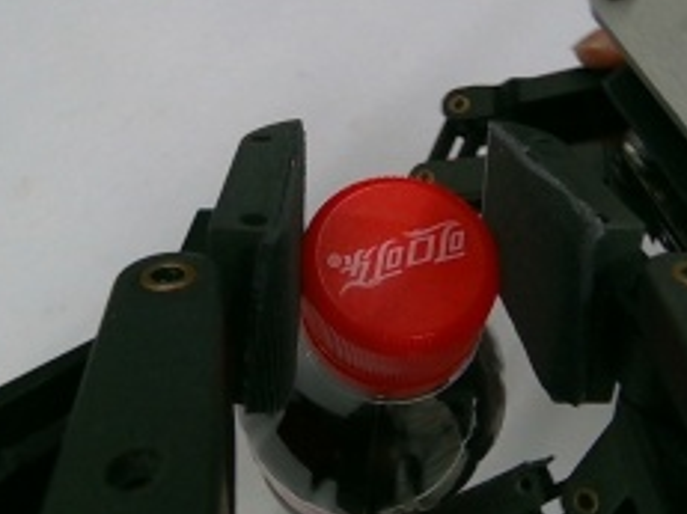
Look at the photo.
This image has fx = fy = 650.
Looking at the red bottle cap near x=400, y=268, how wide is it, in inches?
1.1 inches.
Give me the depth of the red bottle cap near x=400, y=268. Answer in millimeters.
97 millimeters.
